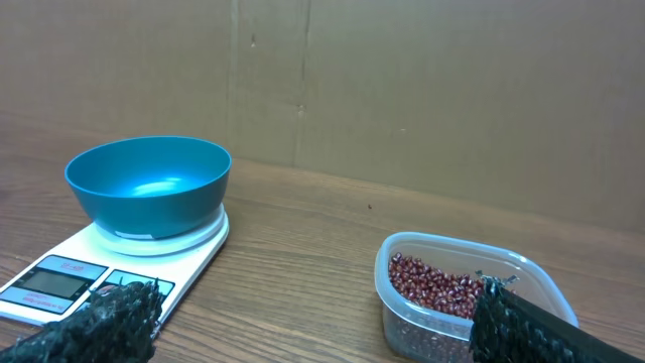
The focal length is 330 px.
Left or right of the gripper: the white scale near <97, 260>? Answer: left
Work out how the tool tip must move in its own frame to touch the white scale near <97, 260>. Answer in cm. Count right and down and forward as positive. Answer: -22.6, 13.9, 19.1
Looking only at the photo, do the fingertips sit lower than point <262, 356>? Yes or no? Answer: No.
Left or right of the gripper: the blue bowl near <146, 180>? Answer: left
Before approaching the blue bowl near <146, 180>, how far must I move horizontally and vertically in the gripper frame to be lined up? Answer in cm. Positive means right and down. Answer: -22.9, 10.7
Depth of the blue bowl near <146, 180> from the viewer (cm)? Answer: 42.7
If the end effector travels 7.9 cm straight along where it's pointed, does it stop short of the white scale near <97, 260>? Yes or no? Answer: Yes.
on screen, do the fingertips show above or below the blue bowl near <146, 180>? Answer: Below.
